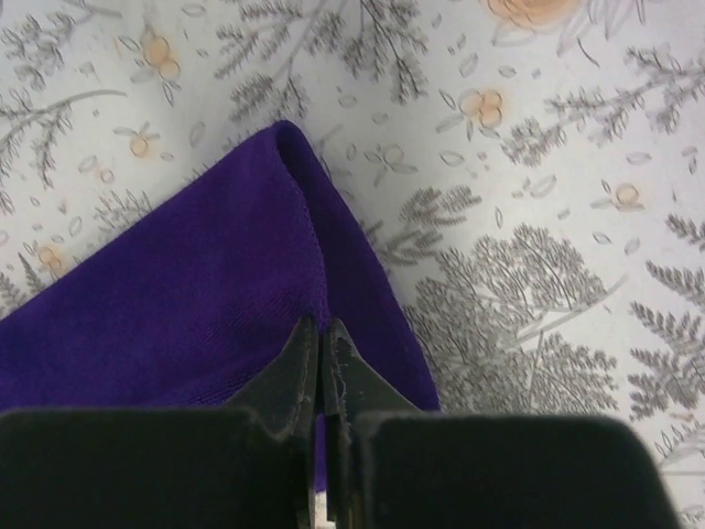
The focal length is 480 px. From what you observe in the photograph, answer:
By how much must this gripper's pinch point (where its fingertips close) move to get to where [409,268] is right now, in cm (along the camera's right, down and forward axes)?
(3.4, -1.7, 6.5)

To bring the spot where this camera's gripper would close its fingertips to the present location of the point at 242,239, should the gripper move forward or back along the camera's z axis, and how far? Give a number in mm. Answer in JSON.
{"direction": "forward", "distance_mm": 46}

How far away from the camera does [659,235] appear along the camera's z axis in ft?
0.65

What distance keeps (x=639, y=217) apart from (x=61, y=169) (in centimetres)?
25.9

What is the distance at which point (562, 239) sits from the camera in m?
0.20

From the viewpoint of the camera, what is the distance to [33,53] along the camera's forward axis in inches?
8.33

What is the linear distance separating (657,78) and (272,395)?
0.19m

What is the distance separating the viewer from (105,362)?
0.22m

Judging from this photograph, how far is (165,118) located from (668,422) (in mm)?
261

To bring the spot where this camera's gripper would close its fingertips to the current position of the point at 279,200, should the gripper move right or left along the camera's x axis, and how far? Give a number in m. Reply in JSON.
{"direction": "left", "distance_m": 0.019}

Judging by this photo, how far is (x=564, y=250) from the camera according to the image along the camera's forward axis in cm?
20.4

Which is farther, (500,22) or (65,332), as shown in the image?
(65,332)

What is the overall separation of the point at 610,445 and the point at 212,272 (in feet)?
0.60

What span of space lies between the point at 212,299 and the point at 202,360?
0.03 m

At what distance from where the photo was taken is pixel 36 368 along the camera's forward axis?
22.5cm

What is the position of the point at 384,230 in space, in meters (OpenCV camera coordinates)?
(0.014, -0.015, 0.211)

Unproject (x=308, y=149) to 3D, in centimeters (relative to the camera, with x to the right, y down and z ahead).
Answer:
(-1.9, -4.9, 20.2)

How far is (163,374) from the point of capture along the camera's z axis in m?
0.21

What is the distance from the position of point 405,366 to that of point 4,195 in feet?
0.70

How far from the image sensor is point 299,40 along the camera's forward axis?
198 millimetres

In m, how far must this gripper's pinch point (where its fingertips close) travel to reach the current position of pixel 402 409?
0.07

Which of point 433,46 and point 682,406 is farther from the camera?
point 682,406

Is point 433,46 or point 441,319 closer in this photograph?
point 433,46

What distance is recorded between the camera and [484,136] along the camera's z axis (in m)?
0.20

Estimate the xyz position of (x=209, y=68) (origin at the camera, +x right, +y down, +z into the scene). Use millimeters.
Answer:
(-62, -85, 205)
